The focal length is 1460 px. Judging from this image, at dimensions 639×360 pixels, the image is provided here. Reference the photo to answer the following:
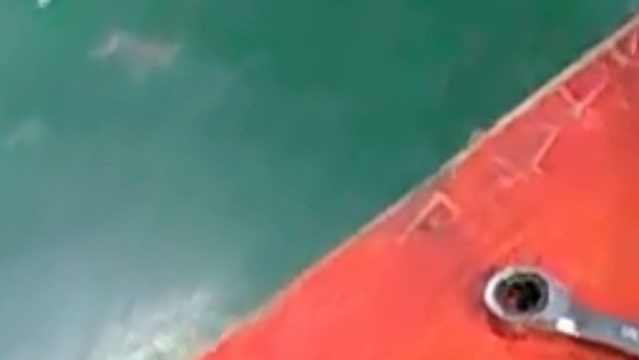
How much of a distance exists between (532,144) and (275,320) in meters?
0.107

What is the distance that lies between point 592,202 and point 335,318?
9.5 centimetres

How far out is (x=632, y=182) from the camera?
19.11 inches

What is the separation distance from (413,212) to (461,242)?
0.066ft

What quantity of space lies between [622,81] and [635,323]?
0.108 meters

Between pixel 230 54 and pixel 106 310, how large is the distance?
0.307 m

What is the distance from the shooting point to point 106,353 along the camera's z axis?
1.473 meters

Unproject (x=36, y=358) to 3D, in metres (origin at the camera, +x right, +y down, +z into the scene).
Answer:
(-0.282, 0.179, 1.525)

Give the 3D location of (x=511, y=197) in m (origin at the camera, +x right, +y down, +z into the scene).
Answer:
(0.064, 0.006, 0.483)

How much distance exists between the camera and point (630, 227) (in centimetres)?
47.7

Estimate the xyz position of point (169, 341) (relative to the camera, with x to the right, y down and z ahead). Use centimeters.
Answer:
(-14.1, 15.3, 143.2)

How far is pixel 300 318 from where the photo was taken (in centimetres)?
46.2

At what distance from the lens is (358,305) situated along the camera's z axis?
1.520 ft

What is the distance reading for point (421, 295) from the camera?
46.3 centimetres

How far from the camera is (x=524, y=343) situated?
1.459 feet

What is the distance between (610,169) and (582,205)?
1.8 centimetres

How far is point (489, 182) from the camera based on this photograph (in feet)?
1.598

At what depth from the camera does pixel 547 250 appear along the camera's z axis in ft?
1.582
